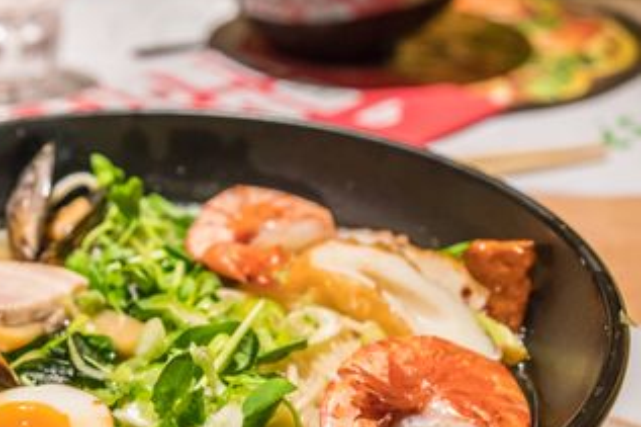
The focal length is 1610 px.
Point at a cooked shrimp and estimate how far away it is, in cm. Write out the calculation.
Pixel: (427, 405)
Edge pixels: (328, 389), (528, 419)
Apparent span = sqrt((528 - 328)^2 + (419 - 389)^2) = 202 px
Physical span ≈ 4.8 cm
Distance from the camera = focal length * physical span / apparent span = 1610 * 4.8 / 202 = 38.3 cm
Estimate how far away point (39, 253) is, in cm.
46.0
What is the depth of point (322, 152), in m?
0.476
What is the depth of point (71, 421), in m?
0.371
